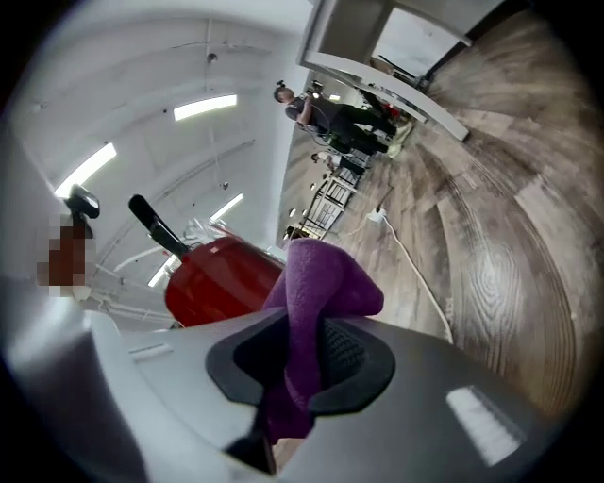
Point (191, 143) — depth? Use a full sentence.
Relative to the camera, point (191, 143) sits at a depth of 2.10 m.

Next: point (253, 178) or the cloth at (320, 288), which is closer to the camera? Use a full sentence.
Between point (253, 178) and the cloth at (320, 288), the one closer to the camera is the cloth at (320, 288).

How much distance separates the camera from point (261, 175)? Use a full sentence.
From where the picture was taken, point (261, 175) is about 4.52 m away.

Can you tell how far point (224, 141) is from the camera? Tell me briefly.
Measured from the camera, point (224, 141) is 2.80 m away.

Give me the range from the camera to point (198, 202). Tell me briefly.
Looking through the camera, point (198, 202) is about 3.32 m away.

